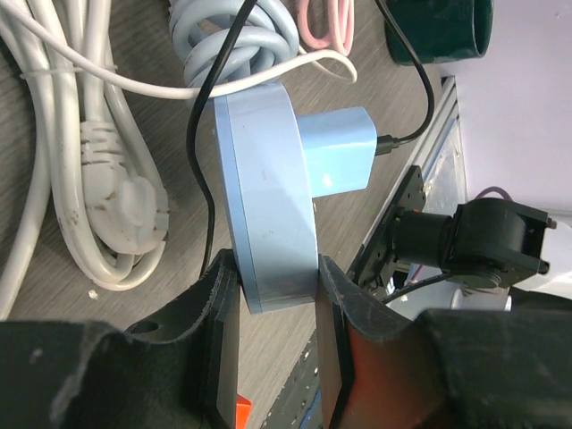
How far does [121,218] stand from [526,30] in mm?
575

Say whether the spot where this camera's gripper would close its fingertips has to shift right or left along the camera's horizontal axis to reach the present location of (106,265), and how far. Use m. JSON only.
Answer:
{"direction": "left", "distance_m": 0.071}

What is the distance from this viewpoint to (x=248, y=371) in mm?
264

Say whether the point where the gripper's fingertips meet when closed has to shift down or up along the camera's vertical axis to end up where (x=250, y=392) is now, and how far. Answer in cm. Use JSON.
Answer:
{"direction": "down", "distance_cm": 11.8}

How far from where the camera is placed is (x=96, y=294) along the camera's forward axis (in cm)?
17.0

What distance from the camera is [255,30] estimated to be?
0.136 m

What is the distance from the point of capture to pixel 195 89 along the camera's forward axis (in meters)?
0.130

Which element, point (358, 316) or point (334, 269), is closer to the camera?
point (358, 316)

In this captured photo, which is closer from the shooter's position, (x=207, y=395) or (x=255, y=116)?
(x=207, y=395)

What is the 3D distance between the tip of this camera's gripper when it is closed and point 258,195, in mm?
45

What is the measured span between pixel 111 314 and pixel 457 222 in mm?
336

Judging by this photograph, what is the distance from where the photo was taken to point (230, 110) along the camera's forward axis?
0.393 feet

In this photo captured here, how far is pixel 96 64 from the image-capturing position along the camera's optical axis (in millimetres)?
134

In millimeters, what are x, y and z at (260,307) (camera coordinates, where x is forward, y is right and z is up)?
(133, -10, -34)

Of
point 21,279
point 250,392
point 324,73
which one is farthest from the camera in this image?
point 324,73

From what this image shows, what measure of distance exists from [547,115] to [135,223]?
25.24 inches

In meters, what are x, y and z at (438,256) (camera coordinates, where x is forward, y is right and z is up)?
(0.380, 0.165, -0.043)

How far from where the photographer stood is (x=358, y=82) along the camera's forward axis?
1.113 feet

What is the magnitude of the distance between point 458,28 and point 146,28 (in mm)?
288

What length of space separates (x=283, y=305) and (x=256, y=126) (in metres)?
0.067

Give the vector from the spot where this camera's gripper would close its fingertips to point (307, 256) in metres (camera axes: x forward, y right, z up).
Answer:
(-0.030, 0.010, 0.005)

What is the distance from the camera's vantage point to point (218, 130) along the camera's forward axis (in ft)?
0.379

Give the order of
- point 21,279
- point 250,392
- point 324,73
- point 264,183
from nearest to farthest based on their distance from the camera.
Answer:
1. point 264,183
2. point 21,279
3. point 250,392
4. point 324,73

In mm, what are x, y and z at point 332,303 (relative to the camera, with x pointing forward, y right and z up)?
(92, 12, -23)

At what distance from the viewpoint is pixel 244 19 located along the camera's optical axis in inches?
4.98

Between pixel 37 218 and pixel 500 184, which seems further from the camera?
pixel 500 184

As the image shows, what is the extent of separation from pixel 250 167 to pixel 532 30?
0.549 meters
